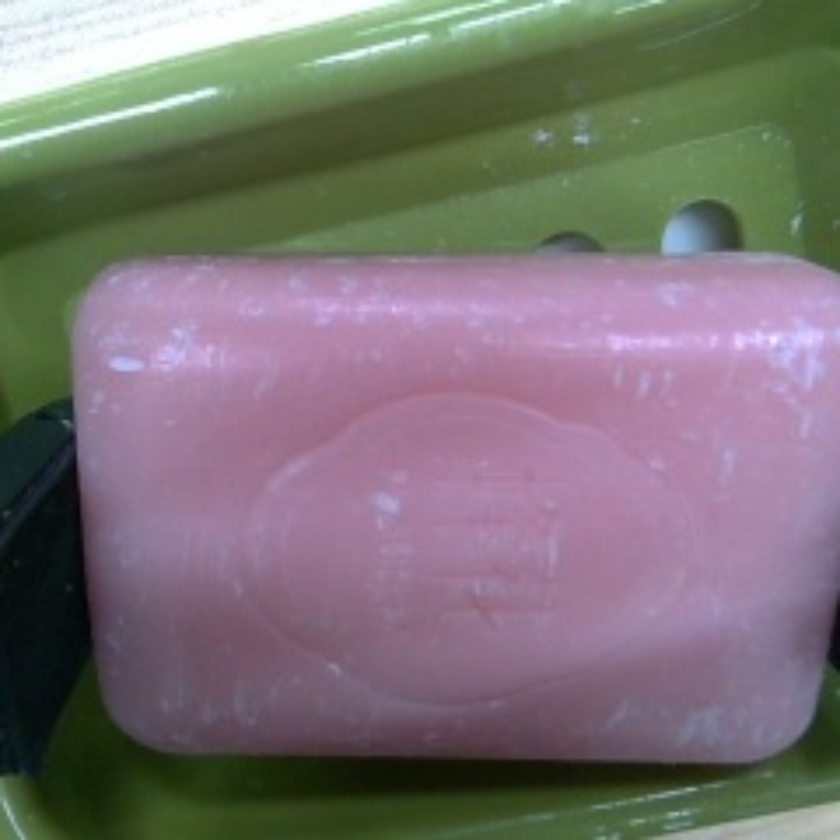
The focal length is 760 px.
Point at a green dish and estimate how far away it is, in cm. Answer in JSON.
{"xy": [439, 124], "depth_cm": 8.1}
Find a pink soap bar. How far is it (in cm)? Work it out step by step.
Position in the image: (470, 477)
Edge pixels: (476, 260), (476, 754)
Size in pixels = 754 − 260 = 494 px
Actual size ≈ 4.8 cm
Distance from the camera = focal length × actual size ÷ size in pixels = 760 × 4.8 ÷ 494 = 7.4 cm
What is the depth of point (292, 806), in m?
0.10
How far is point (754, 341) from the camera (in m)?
0.06
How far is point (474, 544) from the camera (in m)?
0.07
